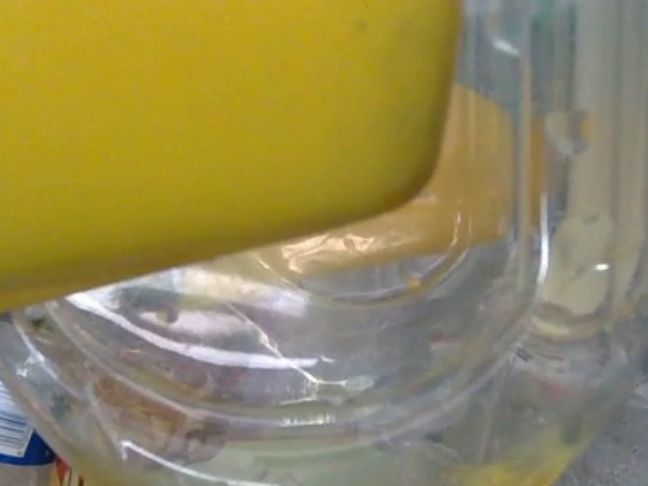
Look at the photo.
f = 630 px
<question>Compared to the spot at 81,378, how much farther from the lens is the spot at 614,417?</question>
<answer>33.5 centimetres</answer>
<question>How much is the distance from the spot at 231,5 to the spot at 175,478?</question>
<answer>5.2 centimetres</answer>
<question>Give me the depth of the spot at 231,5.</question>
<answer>3.1 centimetres</answer>
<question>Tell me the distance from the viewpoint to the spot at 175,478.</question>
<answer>6.6 centimetres</answer>
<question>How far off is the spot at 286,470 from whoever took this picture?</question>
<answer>6.6 centimetres</answer>
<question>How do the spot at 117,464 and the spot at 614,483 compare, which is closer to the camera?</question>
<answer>the spot at 117,464</answer>
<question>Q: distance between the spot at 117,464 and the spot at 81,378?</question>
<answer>1.0 centimetres</answer>
